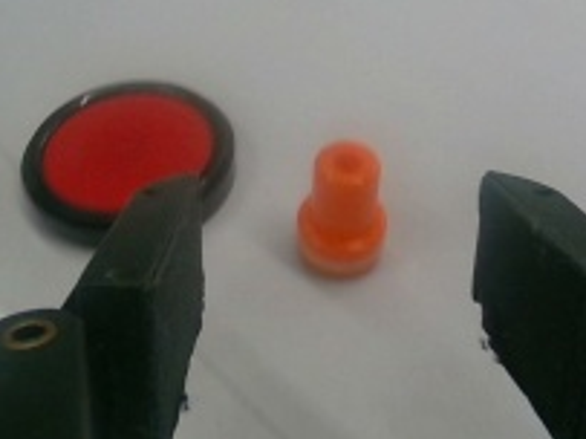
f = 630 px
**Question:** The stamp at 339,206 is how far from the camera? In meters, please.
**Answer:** 0.17 meters from the camera.

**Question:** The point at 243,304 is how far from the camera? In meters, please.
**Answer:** 0.18 meters from the camera.

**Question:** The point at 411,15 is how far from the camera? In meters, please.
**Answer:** 0.27 meters from the camera.

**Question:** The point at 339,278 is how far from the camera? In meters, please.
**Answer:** 0.19 meters from the camera.

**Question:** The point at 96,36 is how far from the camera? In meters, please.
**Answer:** 0.27 meters from the camera.

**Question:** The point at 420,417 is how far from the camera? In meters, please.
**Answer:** 0.16 meters from the camera.

